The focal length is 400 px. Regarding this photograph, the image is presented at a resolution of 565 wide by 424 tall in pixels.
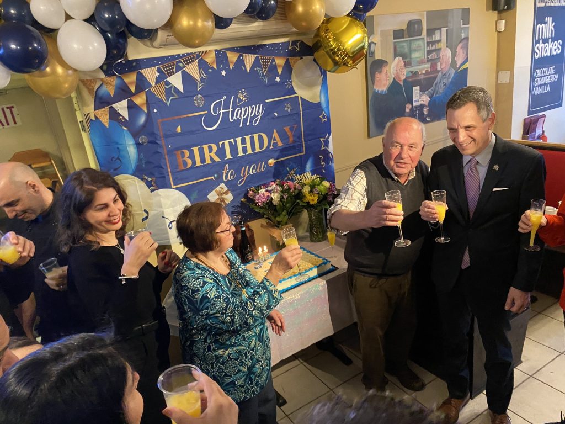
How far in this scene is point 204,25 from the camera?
6.95 feet

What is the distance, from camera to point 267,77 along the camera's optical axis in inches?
111

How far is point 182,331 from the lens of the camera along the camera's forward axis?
6.11 feet

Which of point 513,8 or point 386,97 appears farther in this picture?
point 513,8

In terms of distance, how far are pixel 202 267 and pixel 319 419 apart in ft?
3.64

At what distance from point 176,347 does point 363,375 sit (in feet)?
4.18

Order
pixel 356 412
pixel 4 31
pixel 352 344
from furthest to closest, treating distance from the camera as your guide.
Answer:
pixel 352 344 → pixel 4 31 → pixel 356 412

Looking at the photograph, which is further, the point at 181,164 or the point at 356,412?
the point at 181,164

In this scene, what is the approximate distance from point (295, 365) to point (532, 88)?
4.98 metres

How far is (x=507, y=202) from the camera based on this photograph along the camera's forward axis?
6.33 ft

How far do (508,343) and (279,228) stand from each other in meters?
1.59

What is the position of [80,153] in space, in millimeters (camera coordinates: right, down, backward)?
(-1376, -396, -2709)

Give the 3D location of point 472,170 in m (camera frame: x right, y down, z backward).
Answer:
(0.97, -0.21, -2.03)

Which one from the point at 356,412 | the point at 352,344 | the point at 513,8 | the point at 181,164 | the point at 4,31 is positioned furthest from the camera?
the point at 513,8

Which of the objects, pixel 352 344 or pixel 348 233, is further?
pixel 352 344

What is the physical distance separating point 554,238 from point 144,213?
229cm

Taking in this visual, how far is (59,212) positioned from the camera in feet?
5.98

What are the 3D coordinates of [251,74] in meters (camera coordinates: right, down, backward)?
(-0.21, -0.95, -2.74)

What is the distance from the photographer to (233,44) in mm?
2615

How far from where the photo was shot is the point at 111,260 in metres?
1.79

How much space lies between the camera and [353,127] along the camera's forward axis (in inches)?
157

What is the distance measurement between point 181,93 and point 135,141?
41 centimetres

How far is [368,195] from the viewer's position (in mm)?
2197
